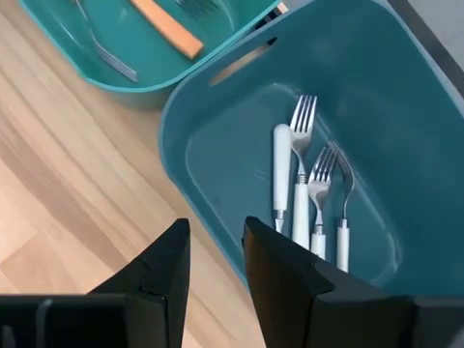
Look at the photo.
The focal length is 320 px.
How far to the side of the end effector does the blue bin at (424, 115) lie, in centimeters? 16.0 centimetres to the right
Please estimate how far the blue bin at (424, 115) lies ahead of the gripper tips along its pointing axis. [centimeters] 13.2 centimetres
